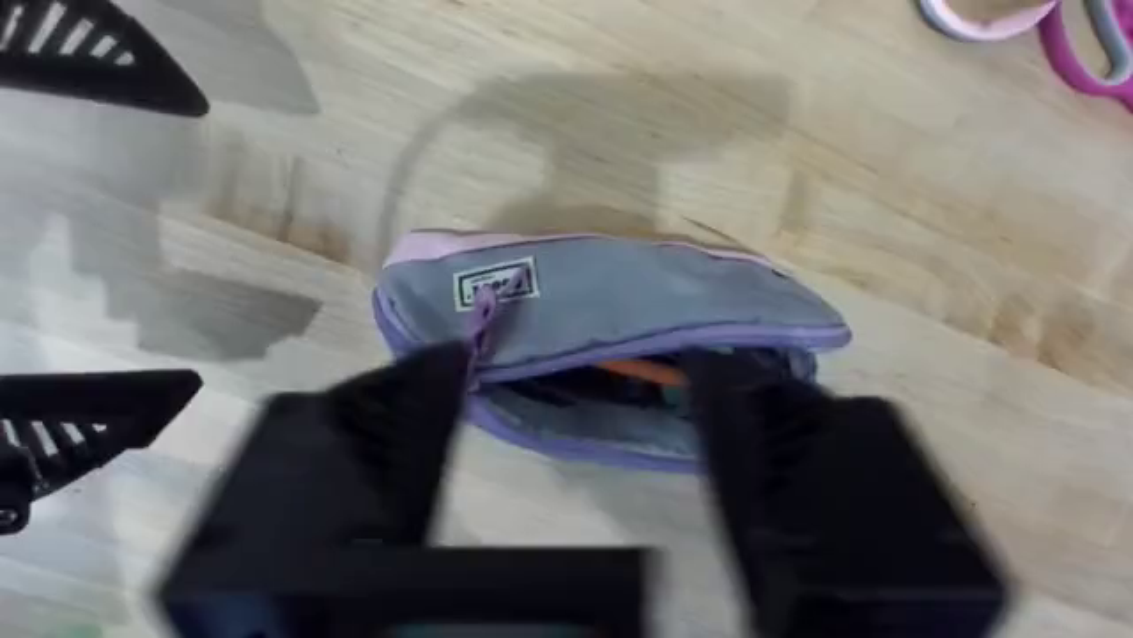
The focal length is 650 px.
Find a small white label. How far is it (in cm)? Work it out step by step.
Position in the image: (493, 275)
Opposite edges: (453, 292), (534, 276)
Span in the image = sqrt((534 - 453)**2 + (292 - 276)**2) = 83 px
Actual span ~ 3.8 cm
Distance = focal length * actual span / span in the image = 650 * 3.8 / 83 = 29.8 cm
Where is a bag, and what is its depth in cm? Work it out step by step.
Position in the image: (579, 309)
Opposite edges: (599, 461), (618, 237)
Span in the image = sqrt((618 - 599)**2 + (461 - 237)**2) = 225 px
Actual span ~ 10.6 cm
Distance = focal length * actual span / span in the image = 650 * 10.6 / 225 = 30.6 cm
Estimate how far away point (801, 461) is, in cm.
12.9
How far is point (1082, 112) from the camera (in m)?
0.352
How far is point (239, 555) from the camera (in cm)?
10.1
